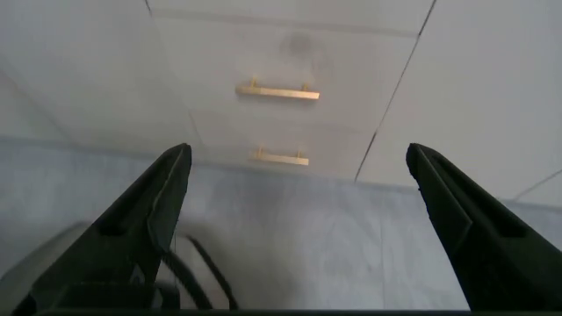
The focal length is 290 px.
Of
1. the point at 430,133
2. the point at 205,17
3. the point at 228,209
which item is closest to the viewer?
the point at 205,17

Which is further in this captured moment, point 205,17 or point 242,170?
point 242,170

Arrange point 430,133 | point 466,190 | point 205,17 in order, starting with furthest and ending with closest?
1. point 430,133
2. point 205,17
3. point 466,190

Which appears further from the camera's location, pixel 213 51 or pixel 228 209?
pixel 228 209

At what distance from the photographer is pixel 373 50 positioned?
0.425m

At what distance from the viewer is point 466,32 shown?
0.383 meters

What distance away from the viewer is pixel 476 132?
1.820 ft

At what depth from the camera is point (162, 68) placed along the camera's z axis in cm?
51.2

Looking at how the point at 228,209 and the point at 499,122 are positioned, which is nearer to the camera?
the point at 499,122

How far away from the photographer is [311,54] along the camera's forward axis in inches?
17.60

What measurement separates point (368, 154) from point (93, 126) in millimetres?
688

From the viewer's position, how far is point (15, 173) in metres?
0.880

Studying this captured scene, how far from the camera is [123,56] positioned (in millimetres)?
501

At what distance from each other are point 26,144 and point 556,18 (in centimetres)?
129.4

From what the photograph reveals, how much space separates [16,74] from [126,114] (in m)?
0.217

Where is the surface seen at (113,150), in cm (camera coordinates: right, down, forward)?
(-50.6, -2.0, 87.2)

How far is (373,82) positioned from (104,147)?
77.5cm

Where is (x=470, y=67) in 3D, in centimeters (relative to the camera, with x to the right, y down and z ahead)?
(29.0, -13.7, 43.0)

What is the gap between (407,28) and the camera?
38.9 cm

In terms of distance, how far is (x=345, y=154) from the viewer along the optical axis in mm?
676

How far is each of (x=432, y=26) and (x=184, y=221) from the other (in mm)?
733

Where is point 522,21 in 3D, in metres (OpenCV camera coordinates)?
(0.312, -0.174, 0.363)

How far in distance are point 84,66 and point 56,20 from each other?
0.097 metres
